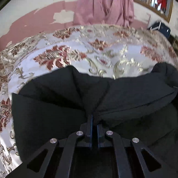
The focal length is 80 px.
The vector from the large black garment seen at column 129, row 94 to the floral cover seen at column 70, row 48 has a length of 0.281 m.
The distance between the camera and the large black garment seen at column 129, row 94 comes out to 0.159 m.
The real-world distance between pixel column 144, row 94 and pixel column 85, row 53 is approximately 0.251 m.
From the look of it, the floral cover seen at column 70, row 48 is 0.309 m from the camera.
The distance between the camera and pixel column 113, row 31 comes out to 0.601 m.
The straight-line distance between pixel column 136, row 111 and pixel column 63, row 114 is 0.135 m.
